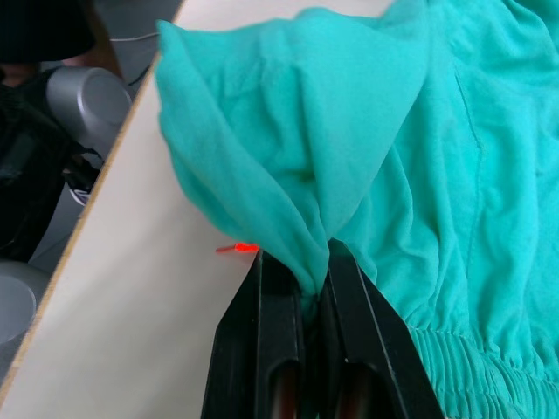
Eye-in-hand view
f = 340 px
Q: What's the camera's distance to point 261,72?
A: The distance from the camera to point 261,72 is 8.1 centimeters.
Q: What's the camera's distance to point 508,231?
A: The distance from the camera to point 508,231 is 12.8 centimeters.
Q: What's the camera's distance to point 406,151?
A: The distance from the camera to point 406,151 is 12.8 centimeters.
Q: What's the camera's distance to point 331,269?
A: The distance from the camera to point 331,269 is 6.8 centimeters.
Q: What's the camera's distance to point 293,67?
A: The distance from the camera to point 293,67 is 7.9 centimeters.
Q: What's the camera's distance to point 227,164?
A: The distance from the camera to point 227,164 is 6.8 centimeters.
